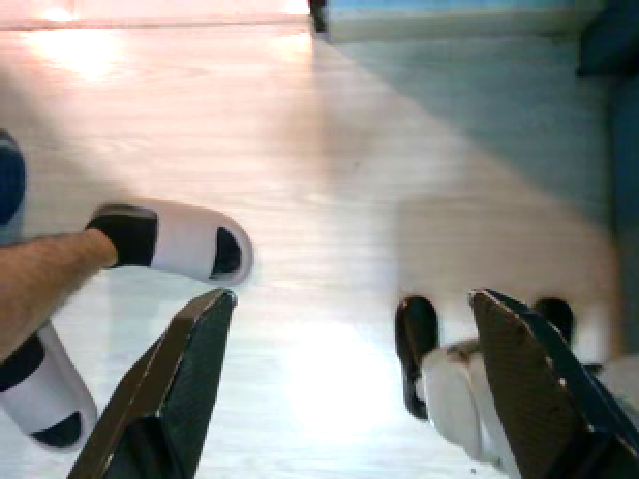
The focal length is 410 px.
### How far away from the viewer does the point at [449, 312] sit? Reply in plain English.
In this image, the depth of the point at [449, 312] is roughly 24.8 inches.

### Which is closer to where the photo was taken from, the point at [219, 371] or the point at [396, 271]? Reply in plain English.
Of the point at [396, 271] and the point at [219, 371], the one nearer the lens is the point at [219, 371].

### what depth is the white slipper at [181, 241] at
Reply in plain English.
The distance between the lens and the white slipper at [181, 241] is 24.0 inches.

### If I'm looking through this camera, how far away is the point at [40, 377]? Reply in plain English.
The point at [40, 377] has a depth from the camera of 24.8 inches.

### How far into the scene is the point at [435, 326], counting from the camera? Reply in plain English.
The distance from the camera to the point at [435, 326] is 24.2 inches.

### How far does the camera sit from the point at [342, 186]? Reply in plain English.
Along the camera's viewing axis, the point at [342, 186] is 25.5 inches out.

